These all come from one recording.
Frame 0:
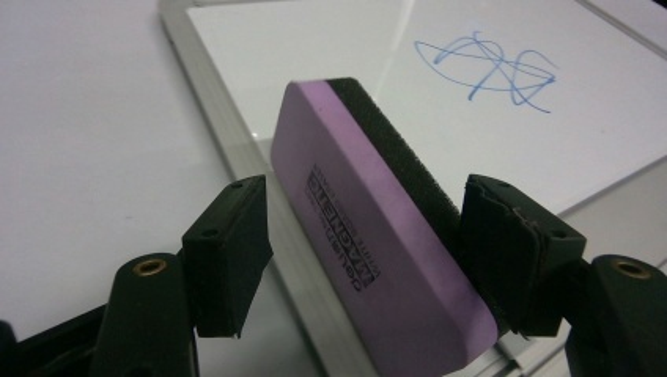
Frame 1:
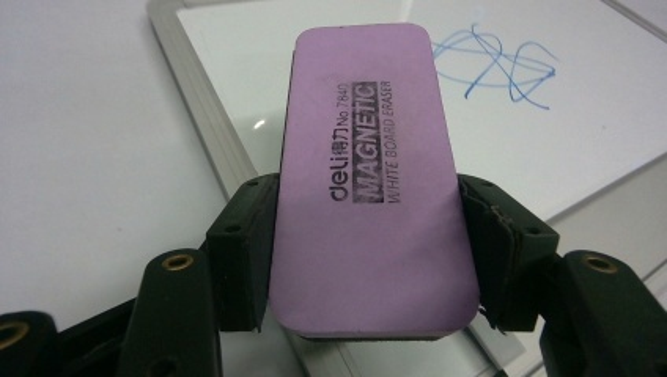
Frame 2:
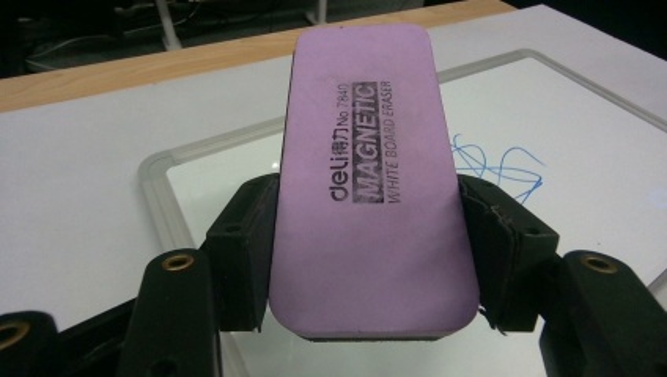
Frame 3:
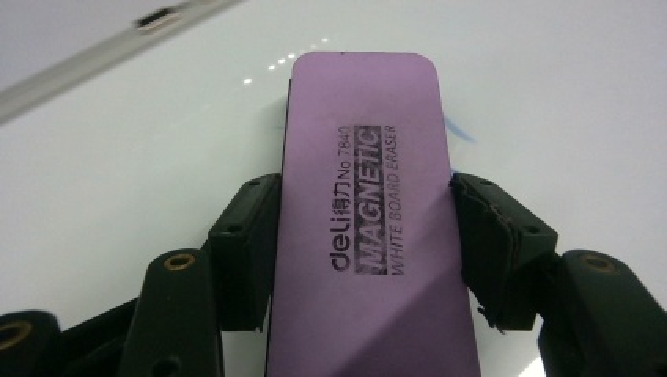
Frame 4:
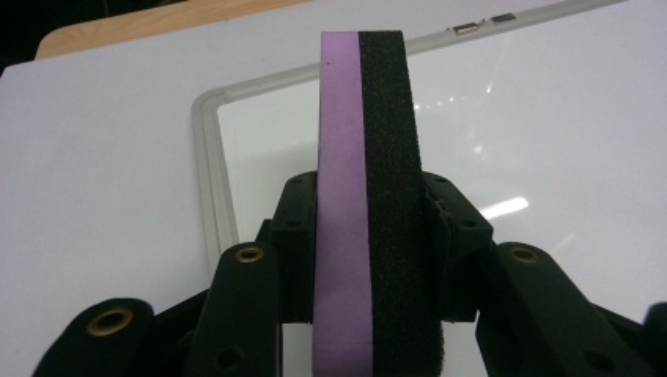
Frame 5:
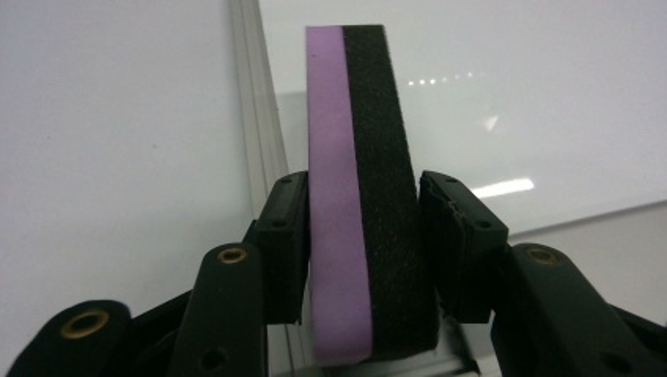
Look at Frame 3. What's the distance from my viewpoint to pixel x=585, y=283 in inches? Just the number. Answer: 2.2
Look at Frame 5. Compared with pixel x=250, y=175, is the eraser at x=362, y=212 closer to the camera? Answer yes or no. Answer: Yes.
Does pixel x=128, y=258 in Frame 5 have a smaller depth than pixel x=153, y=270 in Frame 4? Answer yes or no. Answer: Yes.
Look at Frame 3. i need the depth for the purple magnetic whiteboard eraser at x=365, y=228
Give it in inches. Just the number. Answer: 3.3
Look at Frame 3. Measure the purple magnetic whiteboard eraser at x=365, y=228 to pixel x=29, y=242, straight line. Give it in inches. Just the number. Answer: 4.9
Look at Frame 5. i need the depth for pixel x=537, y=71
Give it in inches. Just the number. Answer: 6.9
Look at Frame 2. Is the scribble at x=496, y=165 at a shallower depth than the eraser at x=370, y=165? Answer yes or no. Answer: No.
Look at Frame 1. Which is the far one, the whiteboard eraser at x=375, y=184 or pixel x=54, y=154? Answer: pixel x=54, y=154
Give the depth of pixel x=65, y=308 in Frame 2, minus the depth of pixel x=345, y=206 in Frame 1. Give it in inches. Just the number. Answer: 3.8
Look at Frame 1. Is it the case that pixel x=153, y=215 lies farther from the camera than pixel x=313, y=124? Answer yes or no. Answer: Yes.
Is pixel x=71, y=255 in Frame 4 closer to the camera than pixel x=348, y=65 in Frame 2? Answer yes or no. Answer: No.
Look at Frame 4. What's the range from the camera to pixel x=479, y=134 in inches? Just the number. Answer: 8.3
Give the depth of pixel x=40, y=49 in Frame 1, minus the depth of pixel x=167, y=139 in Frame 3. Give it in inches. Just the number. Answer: 2.4
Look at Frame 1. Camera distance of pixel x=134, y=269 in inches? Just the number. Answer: 5.6
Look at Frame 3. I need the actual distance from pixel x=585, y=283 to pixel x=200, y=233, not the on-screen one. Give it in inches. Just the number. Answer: 4.4
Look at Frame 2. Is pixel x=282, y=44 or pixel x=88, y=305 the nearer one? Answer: pixel x=88, y=305
